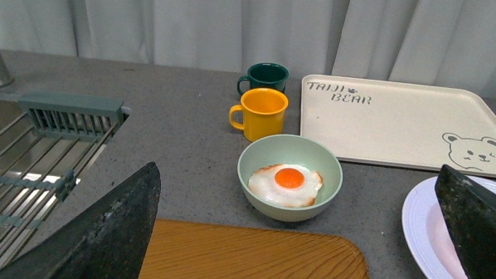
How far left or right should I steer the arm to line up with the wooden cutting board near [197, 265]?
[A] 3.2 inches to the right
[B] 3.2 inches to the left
[B]
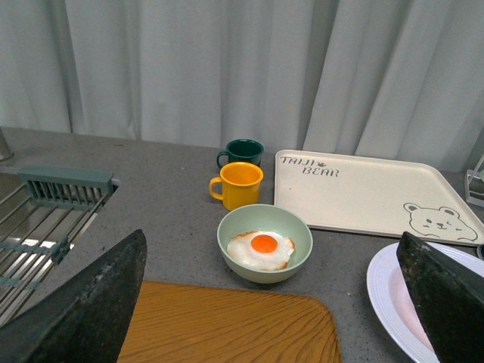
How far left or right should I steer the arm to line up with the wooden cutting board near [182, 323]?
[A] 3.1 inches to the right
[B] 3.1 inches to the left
[B]
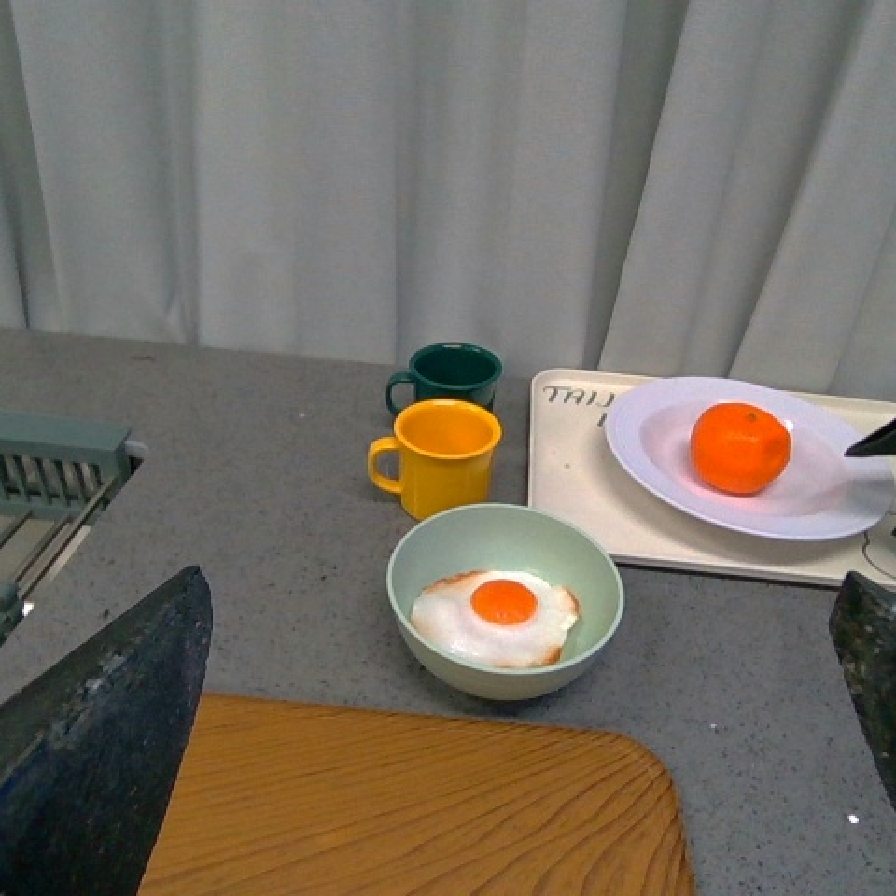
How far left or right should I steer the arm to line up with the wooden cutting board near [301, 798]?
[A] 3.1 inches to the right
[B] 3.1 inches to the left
[B]
